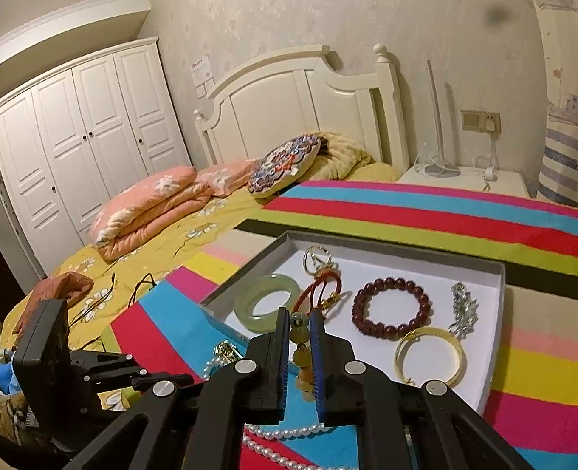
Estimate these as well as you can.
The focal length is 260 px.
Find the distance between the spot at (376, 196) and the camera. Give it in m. 0.488
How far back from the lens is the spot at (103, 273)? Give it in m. 0.981
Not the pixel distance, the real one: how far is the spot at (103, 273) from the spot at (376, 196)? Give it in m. 1.165
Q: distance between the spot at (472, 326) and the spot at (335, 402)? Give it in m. 0.196
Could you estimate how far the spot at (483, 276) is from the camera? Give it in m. 0.214
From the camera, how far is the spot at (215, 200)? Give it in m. 1.378
